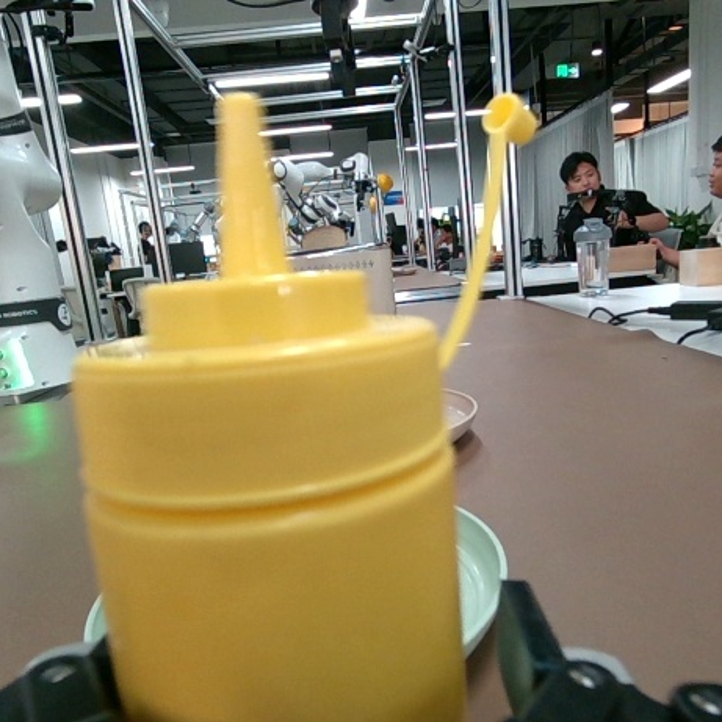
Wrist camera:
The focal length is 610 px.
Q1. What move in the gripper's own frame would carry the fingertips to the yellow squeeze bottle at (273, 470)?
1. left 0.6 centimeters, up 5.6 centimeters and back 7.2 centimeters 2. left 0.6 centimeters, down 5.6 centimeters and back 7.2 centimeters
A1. 1

